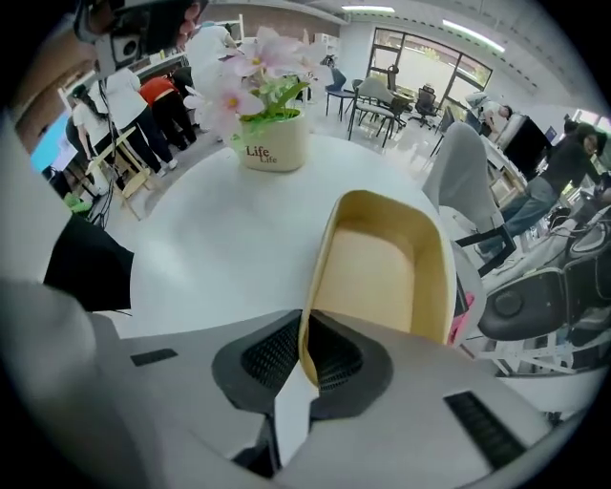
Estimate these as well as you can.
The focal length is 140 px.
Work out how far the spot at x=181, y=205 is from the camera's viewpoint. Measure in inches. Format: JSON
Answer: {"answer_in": 10.9}
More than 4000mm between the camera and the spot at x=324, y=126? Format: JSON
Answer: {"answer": false}
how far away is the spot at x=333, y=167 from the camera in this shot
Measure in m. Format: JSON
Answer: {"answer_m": 0.352}
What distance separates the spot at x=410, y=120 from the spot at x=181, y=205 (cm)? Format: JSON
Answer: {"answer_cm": 482.9}
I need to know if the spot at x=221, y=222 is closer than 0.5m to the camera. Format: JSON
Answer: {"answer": true}
